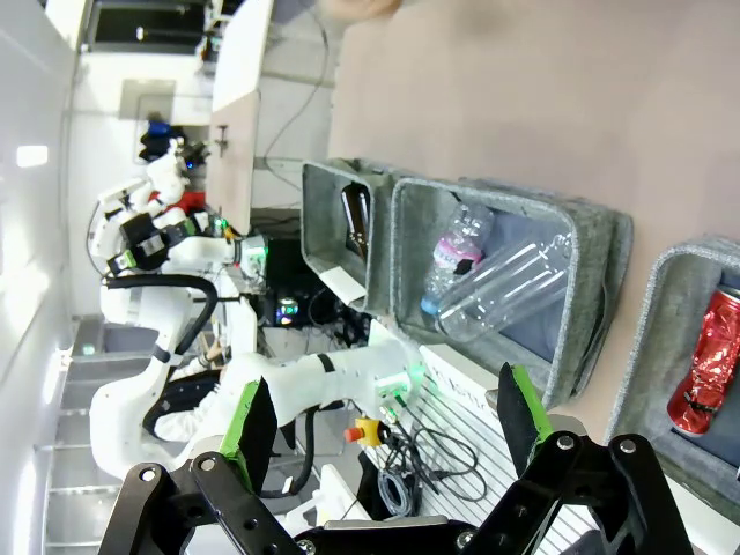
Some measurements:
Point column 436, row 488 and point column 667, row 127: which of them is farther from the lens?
point column 436, row 488
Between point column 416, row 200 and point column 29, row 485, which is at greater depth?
point column 29, row 485
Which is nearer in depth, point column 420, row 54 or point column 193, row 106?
point column 420, row 54
